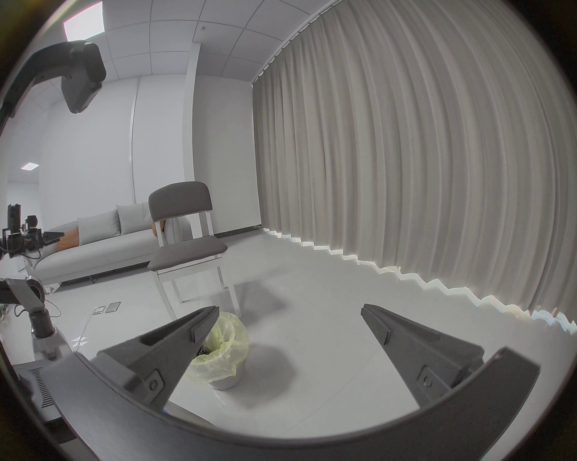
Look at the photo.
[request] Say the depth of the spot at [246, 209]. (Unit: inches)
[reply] approximately 105.7 inches
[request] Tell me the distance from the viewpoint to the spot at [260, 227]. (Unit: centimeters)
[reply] approximately 294.4 centimeters
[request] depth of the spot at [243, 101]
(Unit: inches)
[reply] approximately 89.7 inches
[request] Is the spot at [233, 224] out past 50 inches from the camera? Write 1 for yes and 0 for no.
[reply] 1
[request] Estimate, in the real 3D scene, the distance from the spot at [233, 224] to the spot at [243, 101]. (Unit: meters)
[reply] approximately 2.288 meters
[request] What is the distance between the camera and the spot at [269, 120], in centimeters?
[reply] approximately 207.7 centimeters
